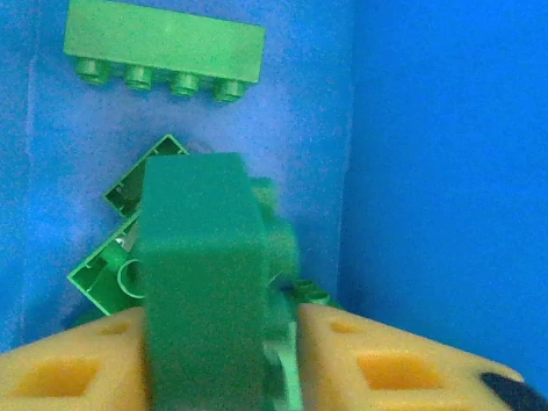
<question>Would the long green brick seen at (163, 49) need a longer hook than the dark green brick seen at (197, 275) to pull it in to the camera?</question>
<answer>Yes.</answer>
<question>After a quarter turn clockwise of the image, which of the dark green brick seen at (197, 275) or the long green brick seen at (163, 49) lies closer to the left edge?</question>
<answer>The dark green brick.</answer>
